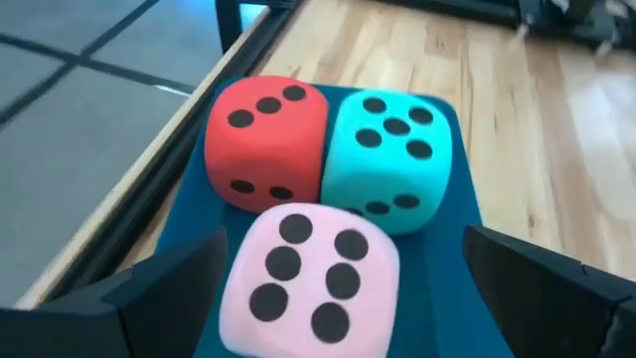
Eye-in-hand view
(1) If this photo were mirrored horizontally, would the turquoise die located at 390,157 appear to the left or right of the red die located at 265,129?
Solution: left
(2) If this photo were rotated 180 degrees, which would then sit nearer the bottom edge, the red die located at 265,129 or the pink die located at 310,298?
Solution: the red die
